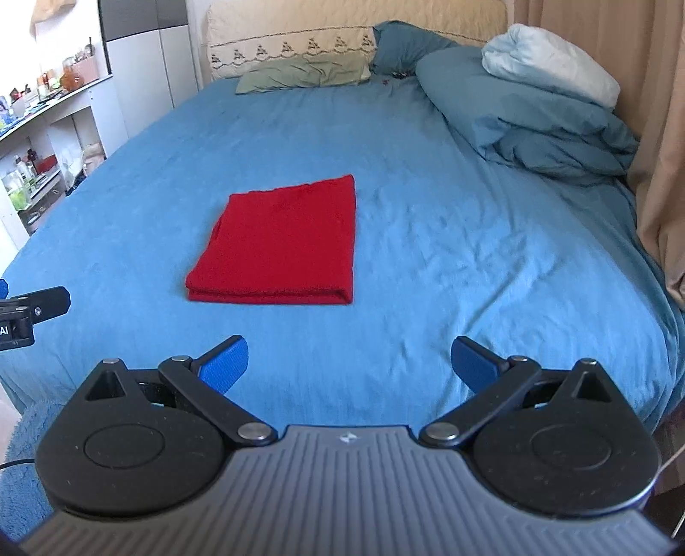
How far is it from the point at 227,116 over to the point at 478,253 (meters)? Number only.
1.117
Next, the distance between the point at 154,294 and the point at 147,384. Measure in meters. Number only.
0.423
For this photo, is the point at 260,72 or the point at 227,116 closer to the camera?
point at 227,116
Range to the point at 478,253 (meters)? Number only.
0.478
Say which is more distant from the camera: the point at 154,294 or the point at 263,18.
point at 263,18
